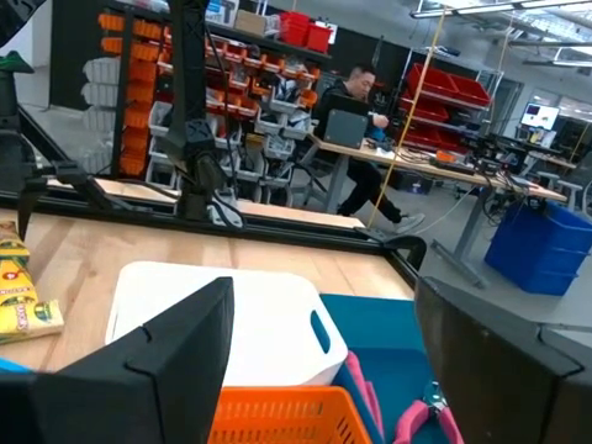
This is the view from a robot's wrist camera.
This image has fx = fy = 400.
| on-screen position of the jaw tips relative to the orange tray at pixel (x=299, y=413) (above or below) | above |
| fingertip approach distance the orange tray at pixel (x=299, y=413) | 15.3 centimetres |
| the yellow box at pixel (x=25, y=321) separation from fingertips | 37.2 centimetres |
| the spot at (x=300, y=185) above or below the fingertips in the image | above |
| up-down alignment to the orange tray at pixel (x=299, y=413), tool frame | 20.2 centimetres down |
